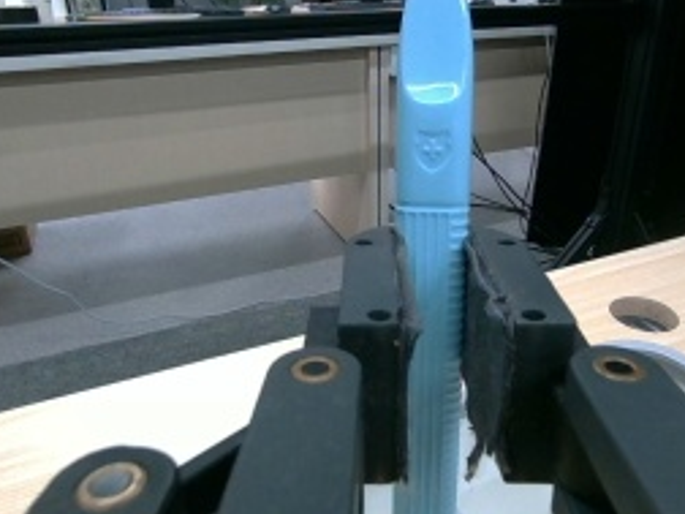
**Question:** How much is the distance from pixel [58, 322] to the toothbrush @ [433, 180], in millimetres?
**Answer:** 1767

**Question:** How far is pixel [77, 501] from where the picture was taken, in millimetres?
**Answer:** 56

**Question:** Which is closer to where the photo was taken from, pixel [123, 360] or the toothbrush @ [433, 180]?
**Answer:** toothbrush @ [433, 180]

